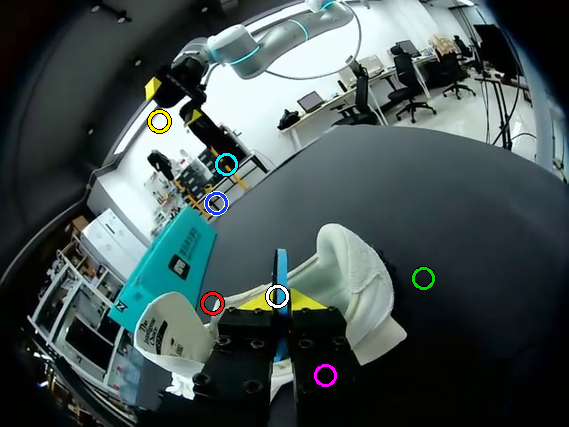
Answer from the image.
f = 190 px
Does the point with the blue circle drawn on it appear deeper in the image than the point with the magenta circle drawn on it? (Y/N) Y.
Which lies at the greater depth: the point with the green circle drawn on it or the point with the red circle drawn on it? The point with the red circle drawn on it.
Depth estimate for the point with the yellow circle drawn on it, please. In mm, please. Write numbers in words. Two thousand four hundred forty-six millimetres.
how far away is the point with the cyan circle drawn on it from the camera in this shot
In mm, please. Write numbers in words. Two thousand three hundred seven millimetres.
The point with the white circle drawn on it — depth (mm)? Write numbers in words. One hundred one millimetres.
